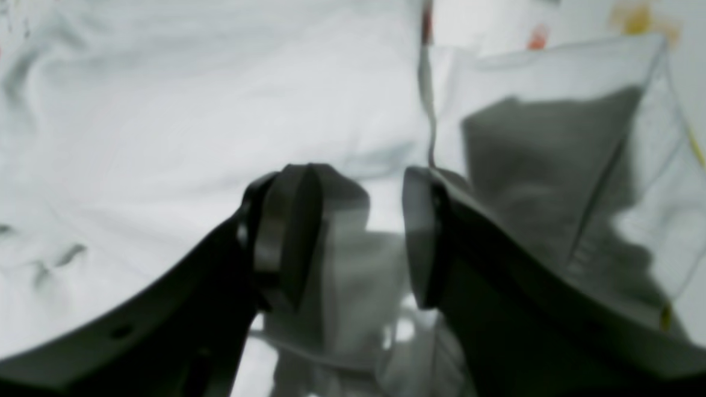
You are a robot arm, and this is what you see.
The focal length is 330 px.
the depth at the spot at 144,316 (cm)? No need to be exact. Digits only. 6
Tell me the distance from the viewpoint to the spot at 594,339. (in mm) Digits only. 51
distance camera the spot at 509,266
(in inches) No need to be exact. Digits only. 3
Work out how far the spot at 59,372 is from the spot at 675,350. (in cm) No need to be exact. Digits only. 9
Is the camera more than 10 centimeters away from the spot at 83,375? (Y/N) N.
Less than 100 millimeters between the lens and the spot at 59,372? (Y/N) Y.
